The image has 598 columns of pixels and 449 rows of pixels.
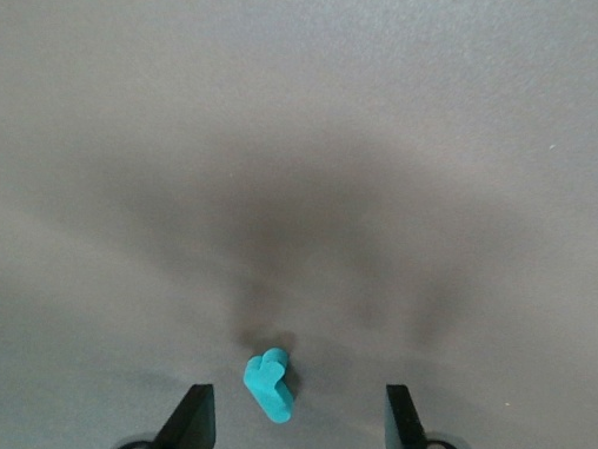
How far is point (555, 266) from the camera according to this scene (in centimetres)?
14.8

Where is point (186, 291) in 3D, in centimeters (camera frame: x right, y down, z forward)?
(-3.9, 2.4, 16.2)

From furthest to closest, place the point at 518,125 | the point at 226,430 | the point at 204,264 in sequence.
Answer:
1. the point at 226,430
2. the point at 204,264
3. the point at 518,125

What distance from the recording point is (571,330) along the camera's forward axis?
6.08 inches

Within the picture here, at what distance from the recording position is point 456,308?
15.5 centimetres

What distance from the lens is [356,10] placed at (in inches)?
5.14

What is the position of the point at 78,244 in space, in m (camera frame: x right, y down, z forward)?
(-0.075, 0.007, 0.160)

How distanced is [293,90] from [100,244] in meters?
0.083

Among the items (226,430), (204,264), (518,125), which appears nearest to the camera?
(518,125)

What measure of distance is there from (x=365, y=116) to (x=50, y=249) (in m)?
0.116

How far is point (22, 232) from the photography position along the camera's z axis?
0.160 m

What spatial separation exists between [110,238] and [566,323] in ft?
0.528

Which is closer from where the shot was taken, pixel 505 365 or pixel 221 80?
pixel 221 80

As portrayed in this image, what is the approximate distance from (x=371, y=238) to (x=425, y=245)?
0.060 ft

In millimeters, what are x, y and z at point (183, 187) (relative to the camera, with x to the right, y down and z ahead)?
(-37, -12, 151)

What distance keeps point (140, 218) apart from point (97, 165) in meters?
0.021

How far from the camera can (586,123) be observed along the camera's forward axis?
13.4 centimetres

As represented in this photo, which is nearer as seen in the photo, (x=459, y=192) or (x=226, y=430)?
(x=459, y=192)

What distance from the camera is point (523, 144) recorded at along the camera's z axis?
13.7cm

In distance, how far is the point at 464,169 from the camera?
141 millimetres

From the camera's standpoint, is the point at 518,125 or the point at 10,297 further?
the point at 10,297

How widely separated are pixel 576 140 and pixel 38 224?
177 millimetres

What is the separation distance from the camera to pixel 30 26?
5.50 inches
